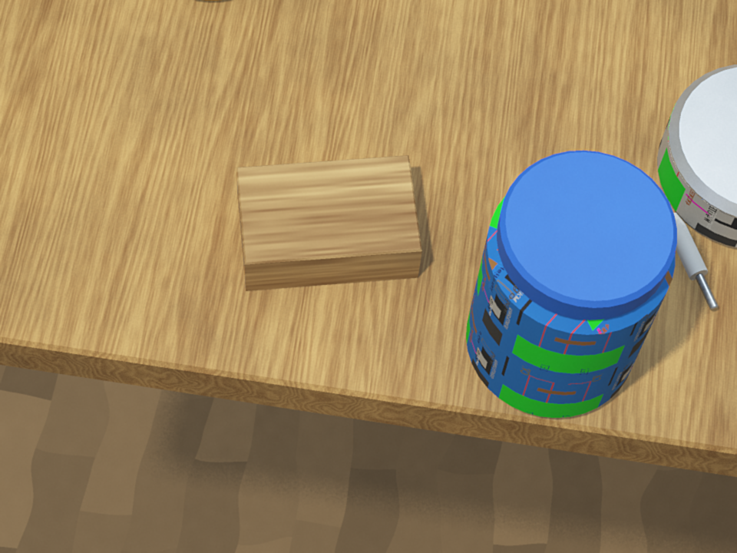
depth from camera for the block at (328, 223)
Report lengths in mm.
761
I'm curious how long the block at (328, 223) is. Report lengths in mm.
78
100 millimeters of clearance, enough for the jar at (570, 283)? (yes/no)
Yes.
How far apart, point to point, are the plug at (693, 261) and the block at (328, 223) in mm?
168
